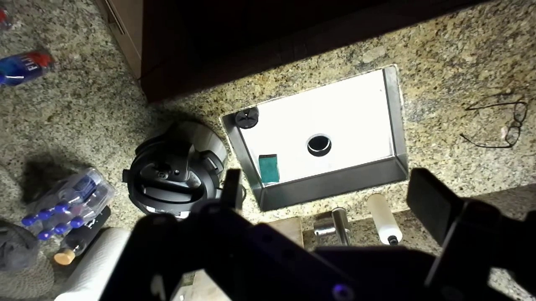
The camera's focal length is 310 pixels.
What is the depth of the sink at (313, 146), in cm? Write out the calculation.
Real size ≈ 54.2 cm
Endpoints: (242, 167), (402, 121)
Size in the image = √((402 − 242)² + (167 − 121)²) = 166 px
Depth = focal length × real size ÷ size in the image = 310 × 54.2 ÷ 166 = 101.2 cm
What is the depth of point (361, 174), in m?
1.104
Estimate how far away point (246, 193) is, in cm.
106.4
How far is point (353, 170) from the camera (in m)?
1.138
